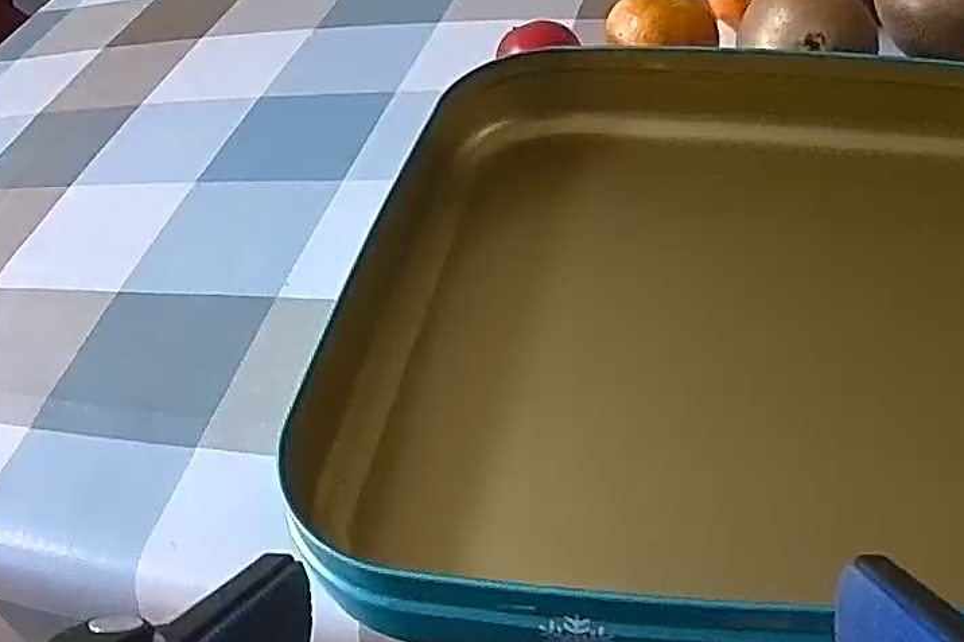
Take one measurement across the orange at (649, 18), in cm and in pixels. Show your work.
Physical size ~ 4.0 cm
Opposite edges: (606, 18), (712, 18)
Apparent size = 712 - 606 = 106 px
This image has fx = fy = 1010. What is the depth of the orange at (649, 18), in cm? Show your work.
Depth = focal length * physical size / apparent size = 1010 * 4.0 / 106 = 38.1 cm
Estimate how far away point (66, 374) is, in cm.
29.3
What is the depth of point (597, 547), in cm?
23.3
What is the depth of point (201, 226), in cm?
34.5
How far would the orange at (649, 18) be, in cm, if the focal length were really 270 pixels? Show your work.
Depth = focal length * physical size / apparent size = 270 * 4.0 / 106 = 10.2 cm
